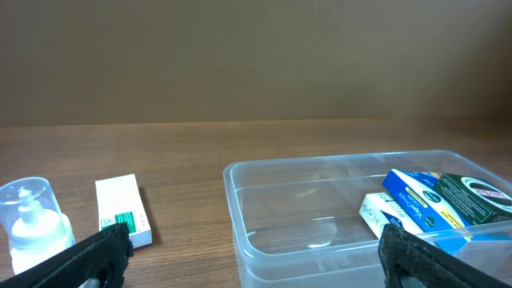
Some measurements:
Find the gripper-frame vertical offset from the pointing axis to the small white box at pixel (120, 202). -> Shift 0.133 metres down.
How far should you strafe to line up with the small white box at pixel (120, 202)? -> I'd say 0.169 metres left.
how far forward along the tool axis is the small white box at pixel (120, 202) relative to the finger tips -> Approx. 0.184 metres.
